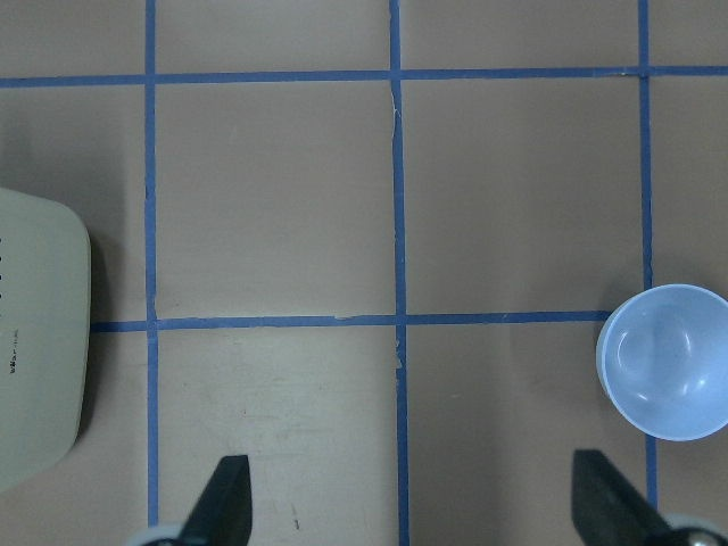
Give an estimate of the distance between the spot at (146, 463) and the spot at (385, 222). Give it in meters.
0.324
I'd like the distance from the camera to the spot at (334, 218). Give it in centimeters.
50.9
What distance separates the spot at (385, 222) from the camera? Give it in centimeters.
50.9
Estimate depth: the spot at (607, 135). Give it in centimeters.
51.4
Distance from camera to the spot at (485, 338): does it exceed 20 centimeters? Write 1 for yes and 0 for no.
1
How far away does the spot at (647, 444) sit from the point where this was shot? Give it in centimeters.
51.0
